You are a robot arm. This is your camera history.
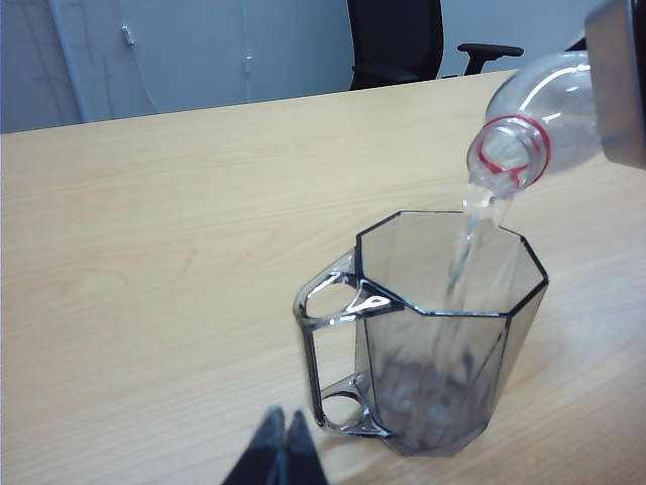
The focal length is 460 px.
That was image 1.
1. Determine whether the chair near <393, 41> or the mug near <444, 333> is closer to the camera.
The mug.
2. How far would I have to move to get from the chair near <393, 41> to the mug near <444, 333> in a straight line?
~164.3 cm.
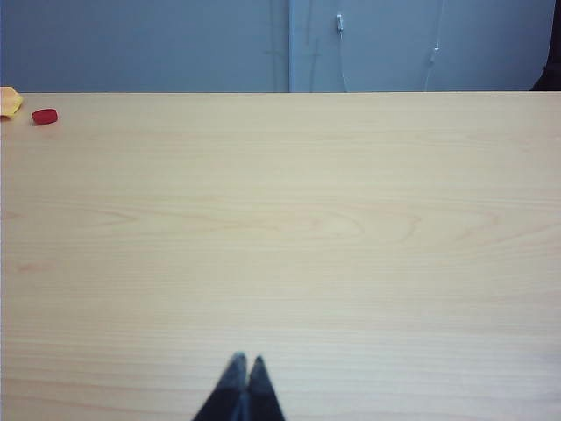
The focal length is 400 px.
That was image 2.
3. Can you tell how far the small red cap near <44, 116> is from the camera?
~57.7 cm.
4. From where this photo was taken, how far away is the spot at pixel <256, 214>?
~37.9 cm.
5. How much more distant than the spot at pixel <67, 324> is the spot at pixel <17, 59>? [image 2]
~148.9 cm.
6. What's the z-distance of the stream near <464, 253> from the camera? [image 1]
~22.7 cm.
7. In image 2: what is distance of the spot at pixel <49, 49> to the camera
~173.8 cm.
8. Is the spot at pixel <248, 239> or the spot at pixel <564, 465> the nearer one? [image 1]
The spot at pixel <564, 465>.
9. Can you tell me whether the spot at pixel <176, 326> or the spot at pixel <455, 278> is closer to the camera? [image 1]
The spot at pixel <455, 278>.
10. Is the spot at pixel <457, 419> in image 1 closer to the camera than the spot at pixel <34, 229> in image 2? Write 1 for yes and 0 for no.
1
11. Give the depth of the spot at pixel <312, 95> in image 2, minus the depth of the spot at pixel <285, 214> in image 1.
24.0 cm.
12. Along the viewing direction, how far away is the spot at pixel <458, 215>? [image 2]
~37.3 cm.
